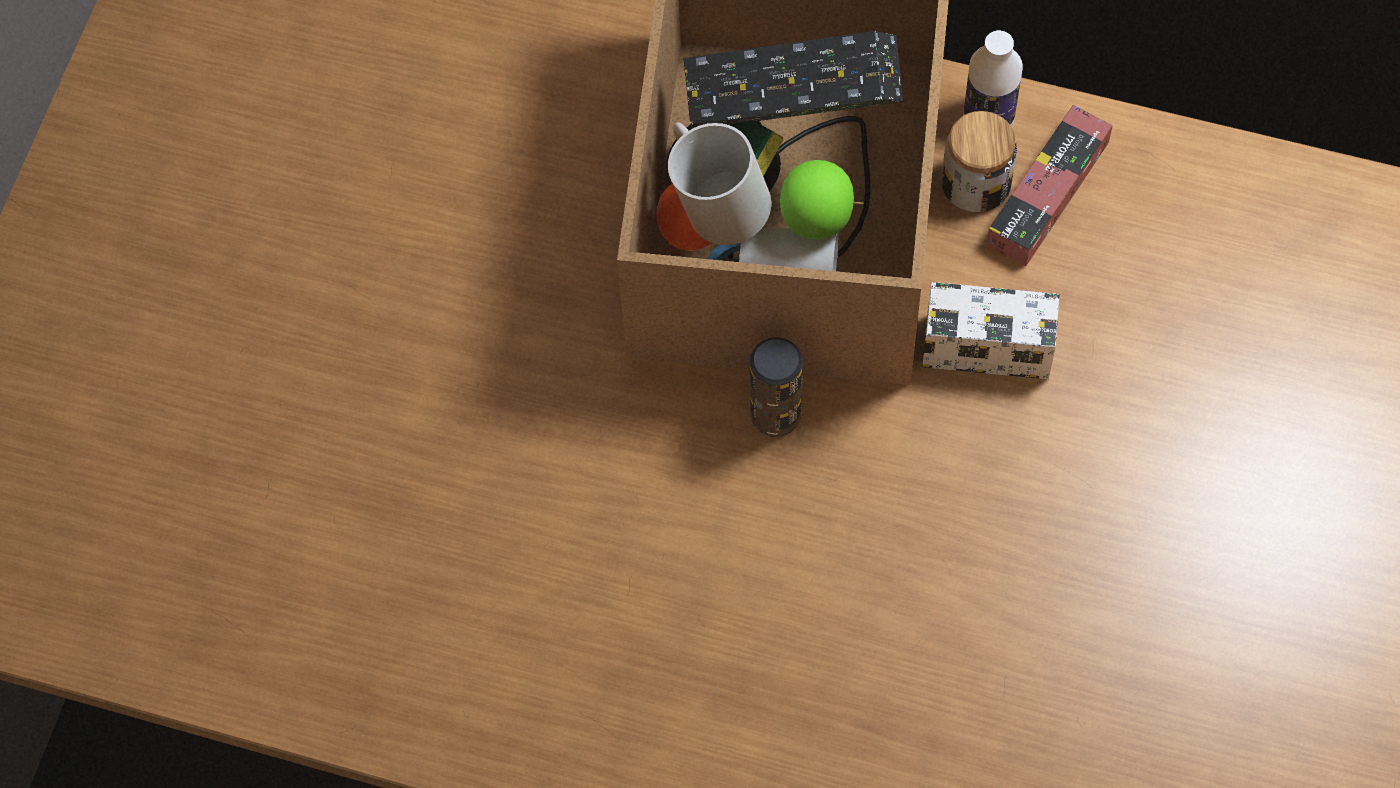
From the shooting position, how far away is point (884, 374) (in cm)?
292.0

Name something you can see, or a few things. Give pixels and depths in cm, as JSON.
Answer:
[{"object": "can", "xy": [776, 386], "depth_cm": 279.8}, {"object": "bottle", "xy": [994, 78], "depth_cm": 295.5}]

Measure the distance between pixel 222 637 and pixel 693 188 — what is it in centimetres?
66.2

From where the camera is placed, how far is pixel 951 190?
2.999 metres

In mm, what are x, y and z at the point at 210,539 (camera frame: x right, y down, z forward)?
(-503, 150, 2877)

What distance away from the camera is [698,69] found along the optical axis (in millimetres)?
2868

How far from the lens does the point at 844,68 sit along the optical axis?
2.810 metres

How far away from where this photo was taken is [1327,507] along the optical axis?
2867 millimetres

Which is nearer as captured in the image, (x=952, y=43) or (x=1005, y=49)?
(x=1005, y=49)

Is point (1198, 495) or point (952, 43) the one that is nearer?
point (1198, 495)

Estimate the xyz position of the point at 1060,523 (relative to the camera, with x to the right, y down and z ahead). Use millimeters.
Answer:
(369, 133, 2865)

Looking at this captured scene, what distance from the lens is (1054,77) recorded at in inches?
141.08

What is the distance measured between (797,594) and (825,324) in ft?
0.903

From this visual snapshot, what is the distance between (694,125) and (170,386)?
0.618 m

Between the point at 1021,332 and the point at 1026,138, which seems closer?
the point at 1021,332

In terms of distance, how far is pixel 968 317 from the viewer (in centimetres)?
288.0

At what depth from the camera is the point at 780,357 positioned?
280.3cm

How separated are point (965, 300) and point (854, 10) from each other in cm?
35.7
